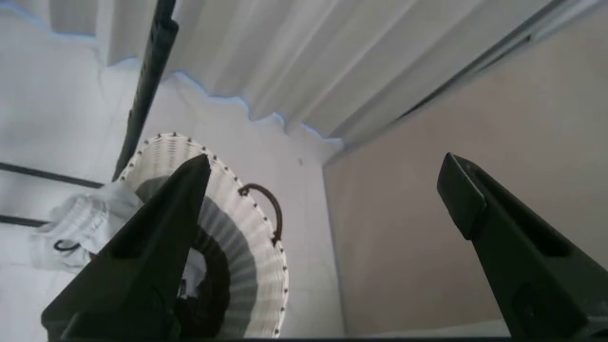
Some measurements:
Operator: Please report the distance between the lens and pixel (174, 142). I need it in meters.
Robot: 0.659 metres.
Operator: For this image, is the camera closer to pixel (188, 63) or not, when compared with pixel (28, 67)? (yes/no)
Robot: No.
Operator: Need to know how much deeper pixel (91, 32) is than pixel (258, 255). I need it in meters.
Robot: 0.356 metres.
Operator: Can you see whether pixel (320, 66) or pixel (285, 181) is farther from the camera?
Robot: Pixel (285, 181).
